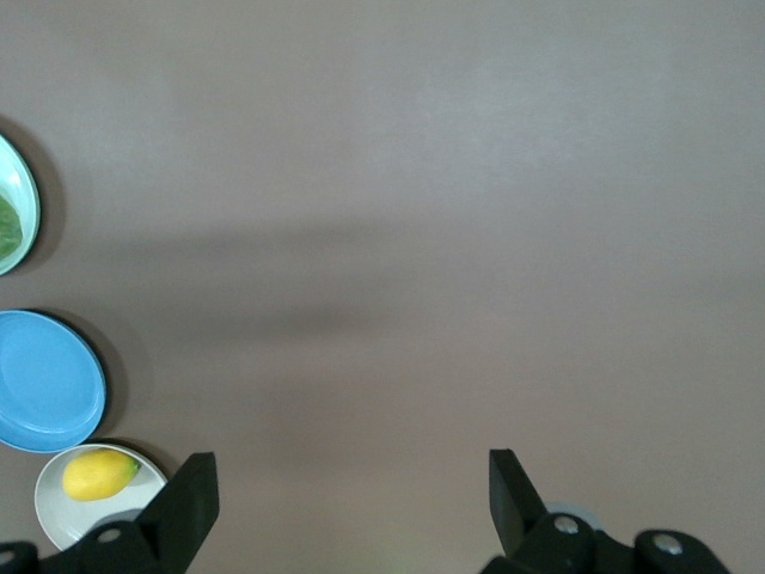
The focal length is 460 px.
Prompt: I'm about to grab the lemon. How wide is it? Tell me briefly.
Response: Something like 6.4cm.

